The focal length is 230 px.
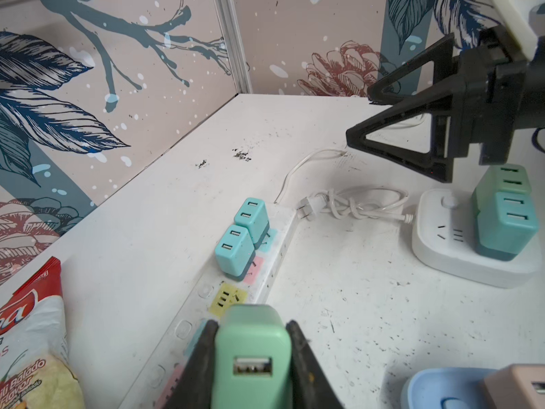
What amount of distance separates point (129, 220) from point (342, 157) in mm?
413

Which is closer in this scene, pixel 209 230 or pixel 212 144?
pixel 209 230

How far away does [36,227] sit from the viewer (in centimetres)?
41.3

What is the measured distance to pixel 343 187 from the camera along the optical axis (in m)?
0.381

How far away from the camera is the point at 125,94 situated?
1.638ft

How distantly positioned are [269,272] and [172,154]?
42.8 cm

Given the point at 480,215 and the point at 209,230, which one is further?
the point at 209,230

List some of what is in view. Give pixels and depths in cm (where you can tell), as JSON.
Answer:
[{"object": "white socket block", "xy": [438, 248], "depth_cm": 25.6}, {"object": "mint-green plug", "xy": [251, 348], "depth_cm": 7.4}, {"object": "power strip", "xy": [279, 255], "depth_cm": 28.7}, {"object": "yellow socket", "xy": [226, 299]}]

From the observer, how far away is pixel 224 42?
27.40 inches

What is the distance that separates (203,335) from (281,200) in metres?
0.309

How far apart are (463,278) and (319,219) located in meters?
0.164

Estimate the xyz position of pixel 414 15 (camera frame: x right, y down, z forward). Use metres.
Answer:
(0.279, -0.352, 0.478)

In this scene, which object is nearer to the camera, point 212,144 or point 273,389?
point 273,389

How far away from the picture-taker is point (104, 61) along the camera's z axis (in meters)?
0.450

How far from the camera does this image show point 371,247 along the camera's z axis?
0.991ft

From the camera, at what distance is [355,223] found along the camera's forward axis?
1.087ft

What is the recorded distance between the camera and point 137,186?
485 millimetres

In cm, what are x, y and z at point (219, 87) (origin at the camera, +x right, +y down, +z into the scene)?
(-17.5, -35.4, 72.3)
